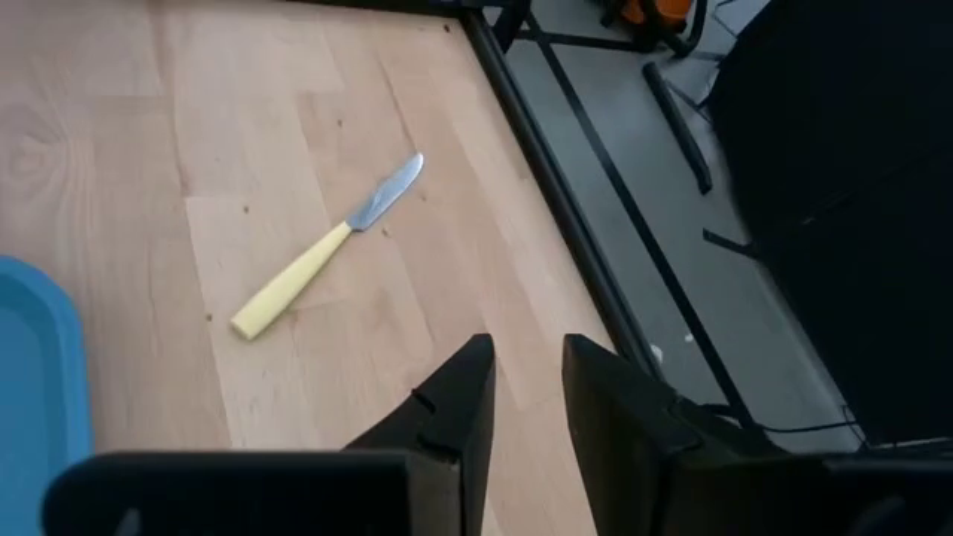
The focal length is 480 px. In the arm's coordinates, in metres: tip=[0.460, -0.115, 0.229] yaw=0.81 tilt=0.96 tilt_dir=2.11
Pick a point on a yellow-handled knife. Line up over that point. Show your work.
Yellow-handled knife: pixel (323, 255)
Going straight down, the gripper lands at: (358, 485)
Error right in the picture ≈ -0.047 m
Error up in the picture ≈ 0.150 m
Picture right, in the arm's axes = (cos(yaw), sin(yaw)) = (cos(0.81), sin(0.81)) = (0.689, 0.724)
Picture up, in the arm's axes = (-sin(yaw), cos(yaw)) = (-0.724, 0.689)
Move = error right × picture right + error up × picture up = -0.047 × (0.689, 0.724) + 0.150 × (-0.724, 0.689) = (-0.141, 0.069) m
Goal = tip + move = (0.460, -0.115) + (-0.141, 0.069) = (0.319, -0.046) m
Distance to move = √((-0.141)² + 0.069²) = 0.157 m
Lined up to begin with (within 0.02 m)? 0.157 ≥ 0.02, so no
